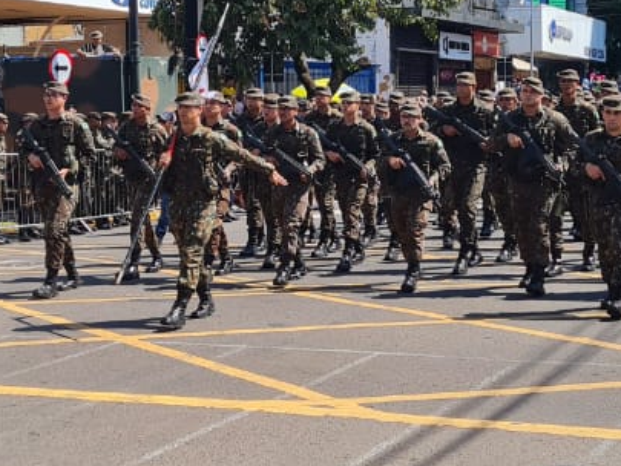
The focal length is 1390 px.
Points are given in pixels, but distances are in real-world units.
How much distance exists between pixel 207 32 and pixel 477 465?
2341 centimetres

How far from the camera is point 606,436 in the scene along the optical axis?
6796 mm

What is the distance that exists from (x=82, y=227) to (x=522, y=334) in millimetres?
10230

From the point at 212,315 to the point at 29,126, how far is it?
3.28m

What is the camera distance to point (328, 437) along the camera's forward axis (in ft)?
22.3

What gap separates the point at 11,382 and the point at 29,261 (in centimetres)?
725

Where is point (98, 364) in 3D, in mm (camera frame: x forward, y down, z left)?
(8839, 835, 1351)

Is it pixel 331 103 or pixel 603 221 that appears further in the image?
pixel 331 103

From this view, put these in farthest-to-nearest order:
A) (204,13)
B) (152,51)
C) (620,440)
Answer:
(152,51) > (204,13) > (620,440)

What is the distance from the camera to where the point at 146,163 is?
533 inches

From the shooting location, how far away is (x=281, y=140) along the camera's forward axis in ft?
47.3

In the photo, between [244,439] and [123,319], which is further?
[123,319]

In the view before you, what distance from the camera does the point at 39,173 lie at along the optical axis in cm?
1270

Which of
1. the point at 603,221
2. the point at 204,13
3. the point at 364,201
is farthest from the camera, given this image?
the point at 204,13

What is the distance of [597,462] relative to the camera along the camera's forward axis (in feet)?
20.7

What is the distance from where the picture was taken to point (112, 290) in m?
12.7

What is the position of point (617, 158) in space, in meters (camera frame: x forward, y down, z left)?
(10.88, -0.58, -2.38)

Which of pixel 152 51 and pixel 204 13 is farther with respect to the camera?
pixel 152 51

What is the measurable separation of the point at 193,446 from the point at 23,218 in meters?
12.3

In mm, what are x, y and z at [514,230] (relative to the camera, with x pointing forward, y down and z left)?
(13558, -25, -1970)

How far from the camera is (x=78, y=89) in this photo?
26.4 meters

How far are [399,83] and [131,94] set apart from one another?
25.2 m

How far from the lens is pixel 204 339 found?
385 inches
